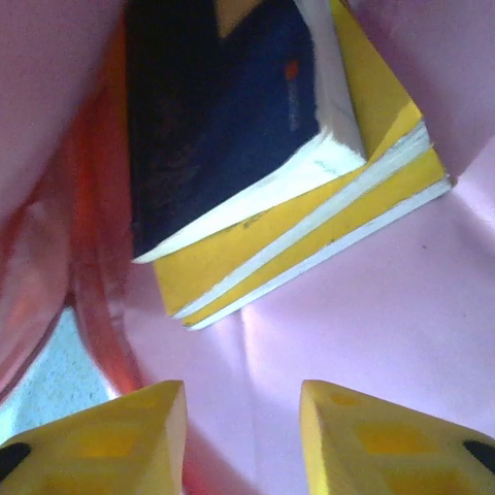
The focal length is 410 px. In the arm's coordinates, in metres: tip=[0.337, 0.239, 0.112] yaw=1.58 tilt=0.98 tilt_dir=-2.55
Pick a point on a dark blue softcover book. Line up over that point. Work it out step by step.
Dark blue softcover book: at (216, 114)
Going straight down, the gripper lands at: (382, 391)
Error right in the picture ≈ -0.038 m
Error up in the picture ≈ 0.112 m
Picture right, in the arm's axes = (cos(yaw), sin(yaw)) = (cos(1.58), sin(1.58)) = (-0.009, 1.000)
Picture up, in the arm's axes = (-sin(yaw), cos(yaw)) = (-1.000, -0.009)
Move = error right · picture right + error up · picture up = -0.038 · (-0.009, 1.000) + 0.112 · (-1.000, -0.009) = (-0.112, -0.039) m
New position = tip + move = (0.337, 0.239) + (-0.112, -0.039) = (0.225, 0.200) m
Distance to move = √((-0.112)² + (-0.039)²) = 0.119 m
Lined up before the move (within 0.02 m)? 0.119 ≥ 0.02, so no
